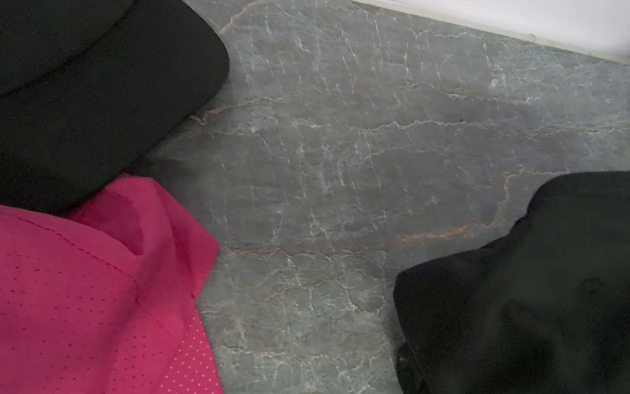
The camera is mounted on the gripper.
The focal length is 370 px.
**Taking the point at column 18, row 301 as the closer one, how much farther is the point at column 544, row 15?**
Looks like 7.4 inches.

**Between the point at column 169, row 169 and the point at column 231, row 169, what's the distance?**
Just about 1.5 inches.

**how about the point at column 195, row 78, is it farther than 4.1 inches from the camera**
yes

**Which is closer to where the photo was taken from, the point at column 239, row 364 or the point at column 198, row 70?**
It's the point at column 239, row 364.

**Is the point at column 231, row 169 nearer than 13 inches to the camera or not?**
yes

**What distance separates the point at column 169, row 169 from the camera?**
Estimated at 9.7 inches.

